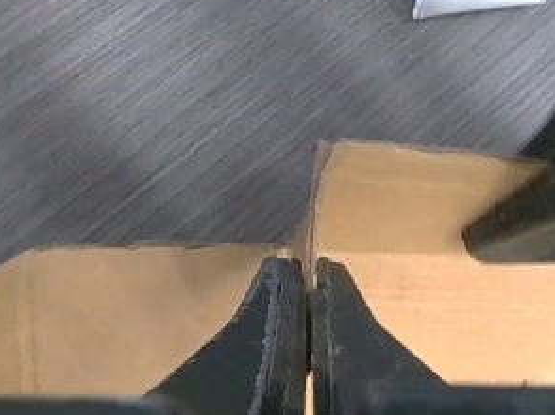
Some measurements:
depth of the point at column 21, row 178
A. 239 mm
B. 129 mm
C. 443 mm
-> A
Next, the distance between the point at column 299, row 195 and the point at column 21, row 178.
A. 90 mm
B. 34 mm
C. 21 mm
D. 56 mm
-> A
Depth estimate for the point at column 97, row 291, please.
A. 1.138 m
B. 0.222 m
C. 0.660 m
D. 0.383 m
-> B
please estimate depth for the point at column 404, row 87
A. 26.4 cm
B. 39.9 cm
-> A
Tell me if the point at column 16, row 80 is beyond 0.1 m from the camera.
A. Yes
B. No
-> A
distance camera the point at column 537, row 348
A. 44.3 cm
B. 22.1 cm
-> B
